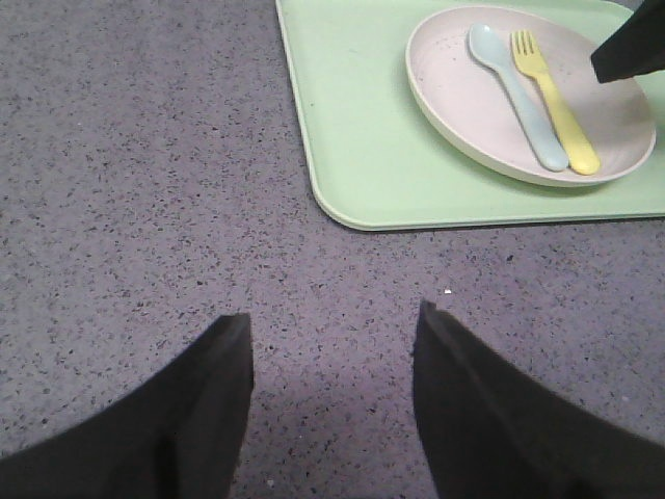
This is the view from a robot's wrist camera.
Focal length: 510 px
> Which object lies further away from the lens, point (5, 30) or point (568, 351)?
It's point (5, 30).
> Which object lies further away from the lens, point (645, 155) or point (63, 416)?
It's point (645, 155).
> Which object lies further away from the lens, point (497, 173) or point (456, 33)?
It's point (456, 33).
> Please tell me the depth of point (53, 323) as seen from the camera. (in cm) Roughly is fine.
The camera is 25 cm from point (53, 323).
